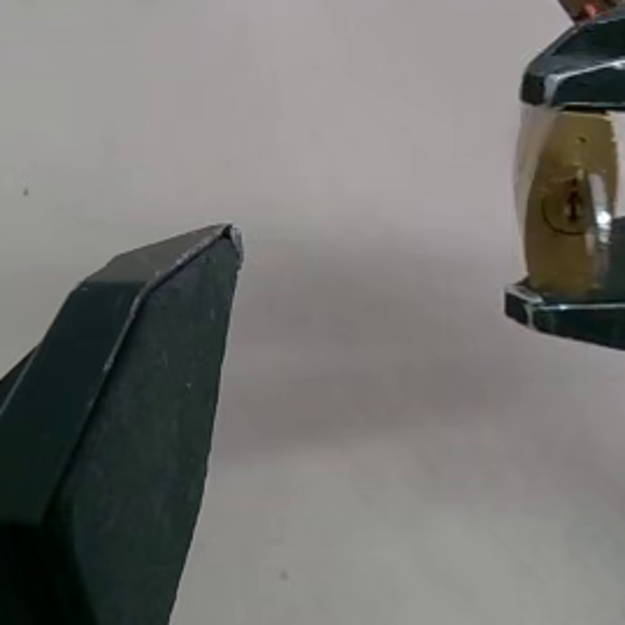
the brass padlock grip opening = 1.2 centimeters
